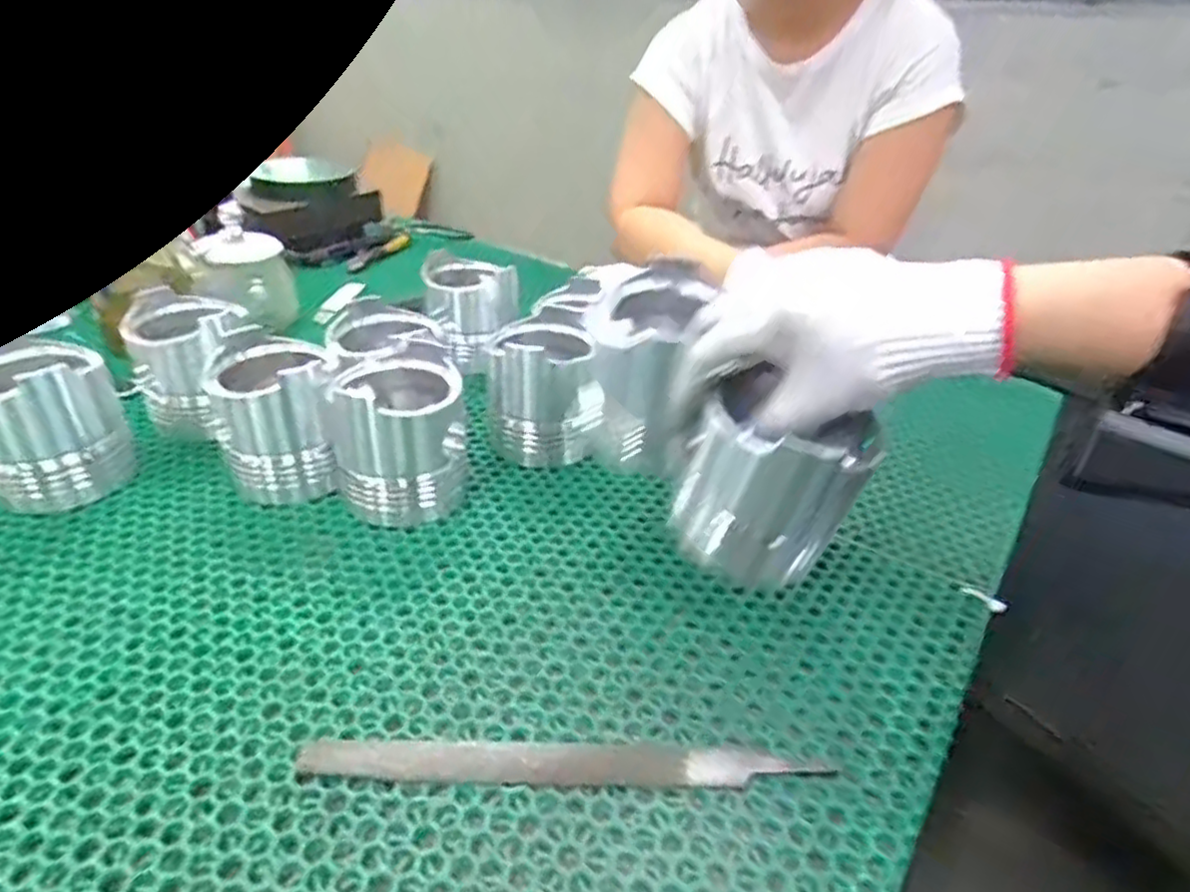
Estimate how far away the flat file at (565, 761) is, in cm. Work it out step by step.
Edges: (295, 761), (835, 768)
Actual size ~ 24.5 cm
Apparent size = sqrt((835 - 295)**2 + (768 - 761)**2) = 540 px
Focal length ~ 710 px
Distance = focal length * actual size / apparent size = 710 * 24.5 / 540 = 32.2 cm
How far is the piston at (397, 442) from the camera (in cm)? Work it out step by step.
Edges: (394, 356), (394, 528)
Actual size ~ 11.7 cm
Apparent size = 528 - 356 = 172 px
Distance = focal length * actual size / apparent size = 710 * 11.7 / 172 = 48.3 cm
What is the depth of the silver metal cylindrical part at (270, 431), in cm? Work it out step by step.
Edges: (269, 336), (269, 505)
Actual size ~ 11.7 cm
Apparent size = 505 - 336 = 169 px
Distance = focal length * actual size / apparent size = 710 * 11.7 / 169 = 49.2 cm
